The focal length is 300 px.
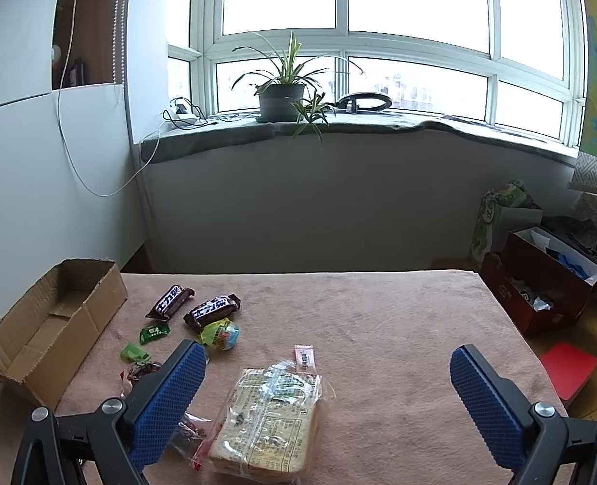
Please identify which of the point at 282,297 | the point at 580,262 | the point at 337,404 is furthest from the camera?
the point at 580,262

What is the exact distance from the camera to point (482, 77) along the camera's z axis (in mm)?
1255

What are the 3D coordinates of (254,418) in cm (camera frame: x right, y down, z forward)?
(-4.0, 14.6, 21.5)

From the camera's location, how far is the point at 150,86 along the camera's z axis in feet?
2.718

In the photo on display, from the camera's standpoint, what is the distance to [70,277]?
1.415ft

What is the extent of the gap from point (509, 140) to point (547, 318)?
0.563 meters

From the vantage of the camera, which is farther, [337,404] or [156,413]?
[337,404]

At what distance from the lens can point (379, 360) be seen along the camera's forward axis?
11.95 inches

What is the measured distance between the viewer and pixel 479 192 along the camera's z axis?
0.815 metres

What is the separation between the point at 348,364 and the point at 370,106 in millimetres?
1234

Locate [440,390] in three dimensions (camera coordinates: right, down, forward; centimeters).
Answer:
(14.6, 15.4, 25.4)

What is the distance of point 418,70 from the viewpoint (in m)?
1.282

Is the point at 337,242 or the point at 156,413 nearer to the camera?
the point at 156,413

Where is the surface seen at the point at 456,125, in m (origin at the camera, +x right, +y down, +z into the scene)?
(0.490, -0.382, 0.793)

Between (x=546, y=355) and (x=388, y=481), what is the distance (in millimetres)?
625

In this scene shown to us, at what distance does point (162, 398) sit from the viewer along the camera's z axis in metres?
0.074

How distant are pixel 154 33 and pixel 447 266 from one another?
52.17 inches

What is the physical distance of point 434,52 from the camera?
1204 millimetres

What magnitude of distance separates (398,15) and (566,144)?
1380 millimetres

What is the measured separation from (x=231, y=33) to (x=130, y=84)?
0.808 metres

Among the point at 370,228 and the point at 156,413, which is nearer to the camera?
the point at 156,413

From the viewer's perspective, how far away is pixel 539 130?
4.385 feet

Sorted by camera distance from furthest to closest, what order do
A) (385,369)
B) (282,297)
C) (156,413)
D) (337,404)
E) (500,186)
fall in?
(500,186) → (282,297) → (385,369) → (337,404) → (156,413)
